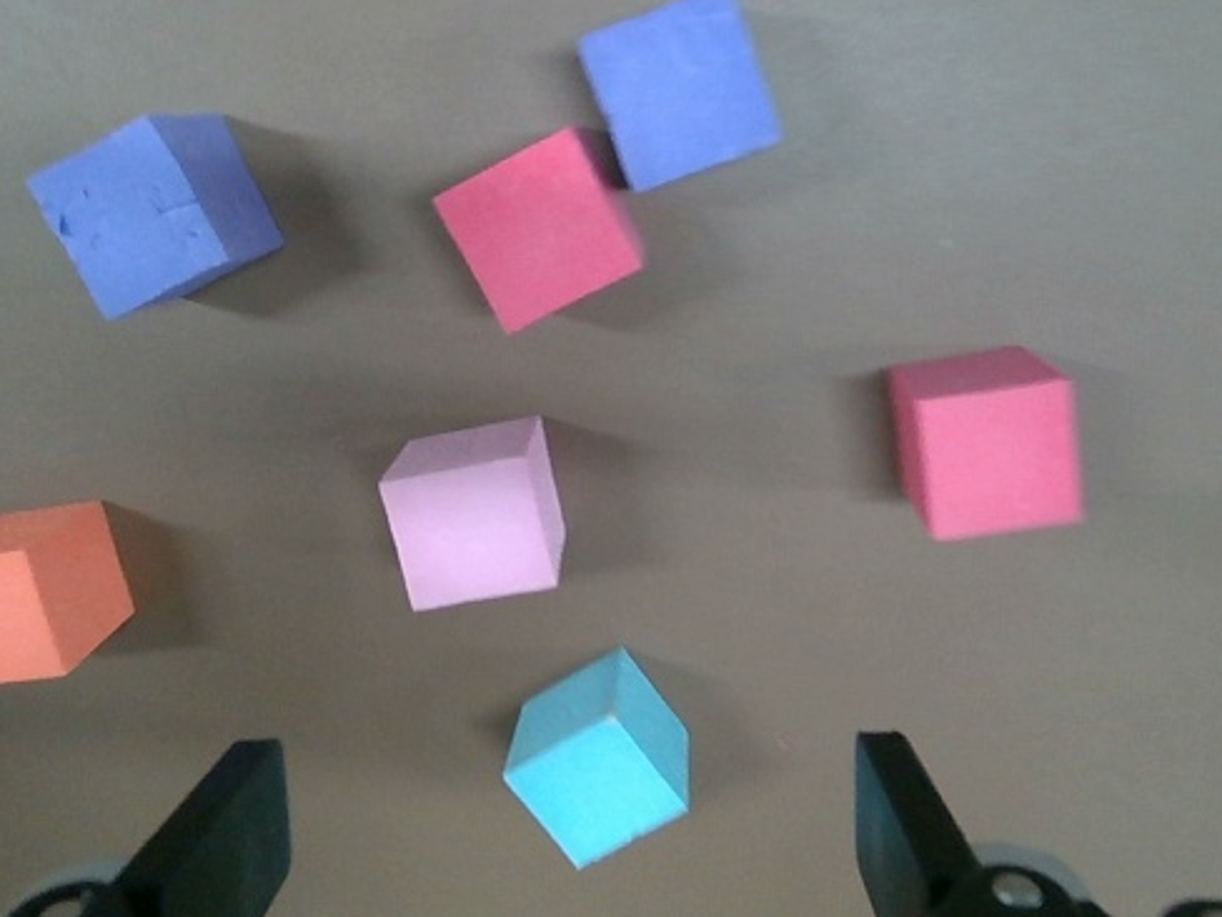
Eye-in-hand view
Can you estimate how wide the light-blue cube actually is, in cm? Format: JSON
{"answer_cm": 8.2}
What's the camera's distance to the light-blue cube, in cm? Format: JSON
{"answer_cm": 42.9}
